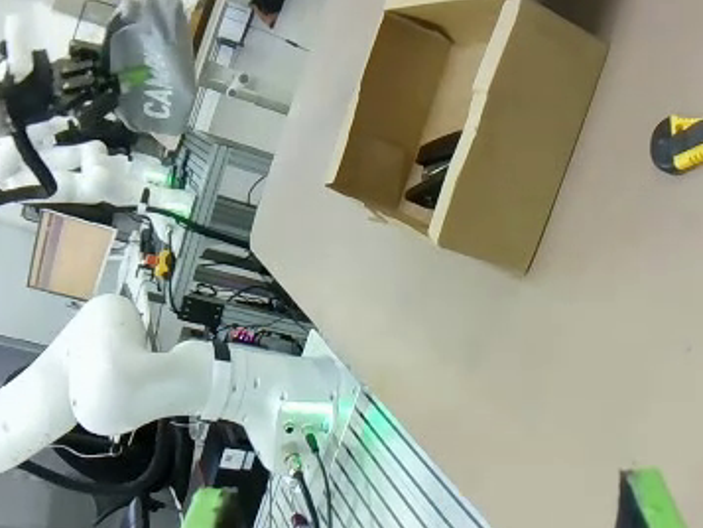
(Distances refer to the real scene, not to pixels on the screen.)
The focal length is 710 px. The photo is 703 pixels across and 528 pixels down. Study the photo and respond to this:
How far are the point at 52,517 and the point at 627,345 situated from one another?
4669mm

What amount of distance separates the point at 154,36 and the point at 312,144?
316 millimetres

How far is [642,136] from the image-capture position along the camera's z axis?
43.3 centimetres

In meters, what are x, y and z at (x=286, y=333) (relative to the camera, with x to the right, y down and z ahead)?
(-0.251, 0.267, 2.720)

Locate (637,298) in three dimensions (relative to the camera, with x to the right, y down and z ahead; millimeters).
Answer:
(173, 20, 408)

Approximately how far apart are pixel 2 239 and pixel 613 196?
20.090 ft

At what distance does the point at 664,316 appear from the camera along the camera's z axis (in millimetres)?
386

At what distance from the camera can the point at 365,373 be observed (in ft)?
2.32

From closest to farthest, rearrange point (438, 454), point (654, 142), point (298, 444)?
point (654, 142)
point (438, 454)
point (298, 444)

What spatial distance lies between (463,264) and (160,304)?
2107mm

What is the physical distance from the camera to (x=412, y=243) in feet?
2.23

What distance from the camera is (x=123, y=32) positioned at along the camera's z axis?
0.77m

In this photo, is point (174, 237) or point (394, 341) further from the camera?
point (174, 237)

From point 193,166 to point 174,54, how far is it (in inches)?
75.18

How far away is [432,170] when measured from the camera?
0.67 metres

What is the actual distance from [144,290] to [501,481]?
2.26 metres

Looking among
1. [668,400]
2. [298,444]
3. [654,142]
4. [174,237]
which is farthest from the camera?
[174,237]

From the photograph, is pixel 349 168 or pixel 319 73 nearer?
pixel 349 168

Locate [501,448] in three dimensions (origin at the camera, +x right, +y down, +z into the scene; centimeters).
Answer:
(10.7, 13.2, 49.1)

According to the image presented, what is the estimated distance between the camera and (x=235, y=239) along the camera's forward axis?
2.44 m

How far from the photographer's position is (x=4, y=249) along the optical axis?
5.68 metres

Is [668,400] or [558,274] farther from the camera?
[558,274]

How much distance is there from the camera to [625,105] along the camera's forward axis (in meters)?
0.45
